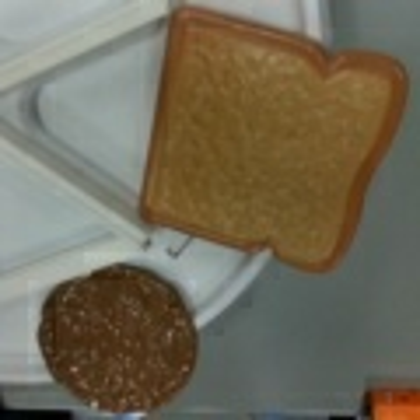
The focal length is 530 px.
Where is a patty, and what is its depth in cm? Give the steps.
Pixel: (117, 337)
Edges: (40, 337), (194, 337)
Size in pixels = 194 − 40 = 154 px
Physical size ≈ 7.1 cm
Distance from the camera = focal length × physical size ÷ size in pixels = 530 × 7.1 ÷ 154 = 24.4 cm
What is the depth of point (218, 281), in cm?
23.5
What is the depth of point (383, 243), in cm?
31.6
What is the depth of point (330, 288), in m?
0.33
